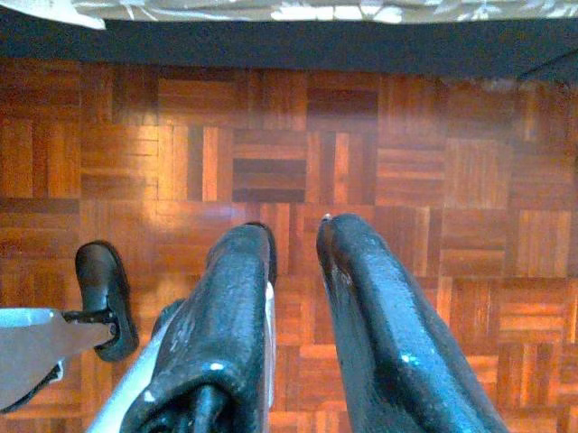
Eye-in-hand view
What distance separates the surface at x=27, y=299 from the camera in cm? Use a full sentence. The range from the camera to the surface at x=27, y=299 is 66.2cm.
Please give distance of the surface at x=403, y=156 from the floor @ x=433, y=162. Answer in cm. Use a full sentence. From the surface at x=403, y=156 to the floor @ x=433, y=162 it is 6.2cm.
